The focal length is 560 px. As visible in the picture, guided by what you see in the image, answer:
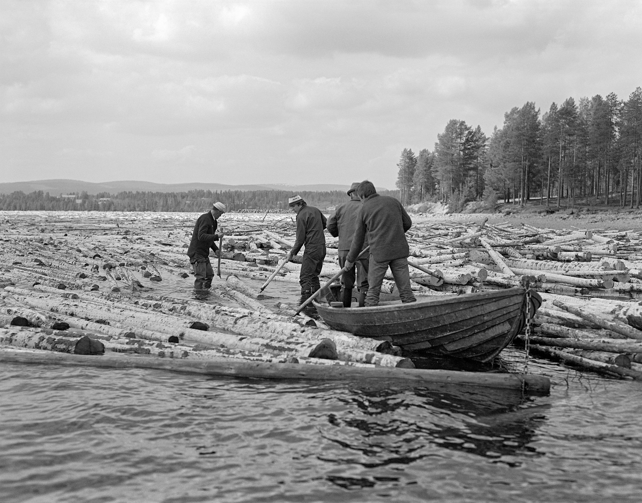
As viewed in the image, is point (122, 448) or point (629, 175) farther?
point (629, 175)

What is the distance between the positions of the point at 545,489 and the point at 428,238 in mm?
21857

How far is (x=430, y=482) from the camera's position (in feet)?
14.0

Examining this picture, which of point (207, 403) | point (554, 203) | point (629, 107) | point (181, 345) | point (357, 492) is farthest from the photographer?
point (554, 203)

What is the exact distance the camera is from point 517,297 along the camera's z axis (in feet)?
21.5

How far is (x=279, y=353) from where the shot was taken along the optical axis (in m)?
7.04

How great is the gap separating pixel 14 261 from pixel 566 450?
60.5ft

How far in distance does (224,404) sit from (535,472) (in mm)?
3114

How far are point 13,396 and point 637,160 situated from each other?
61.5m

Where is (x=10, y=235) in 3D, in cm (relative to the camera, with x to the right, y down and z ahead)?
(-1831, -95, 3275)

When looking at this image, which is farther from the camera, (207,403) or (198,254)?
(198,254)

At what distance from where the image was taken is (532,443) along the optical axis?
16.3 feet

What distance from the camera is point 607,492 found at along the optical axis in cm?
411

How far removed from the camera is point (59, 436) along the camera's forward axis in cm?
511

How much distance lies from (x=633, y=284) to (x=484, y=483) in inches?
420

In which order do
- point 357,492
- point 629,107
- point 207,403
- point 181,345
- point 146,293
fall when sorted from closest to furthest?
point 357,492, point 207,403, point 181,345, point 146,293, point 629,107

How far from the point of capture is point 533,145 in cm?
6468

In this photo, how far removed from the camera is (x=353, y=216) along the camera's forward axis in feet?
34.6

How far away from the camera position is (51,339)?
759cm

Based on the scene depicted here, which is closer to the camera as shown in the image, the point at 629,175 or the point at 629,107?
the point at 629,107

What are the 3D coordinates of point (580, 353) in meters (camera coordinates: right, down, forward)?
(3.43, 1.35, 7.34)

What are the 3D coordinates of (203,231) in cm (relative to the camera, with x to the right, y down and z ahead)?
(-286, -48, 1355)

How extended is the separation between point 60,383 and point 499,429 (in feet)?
16.1
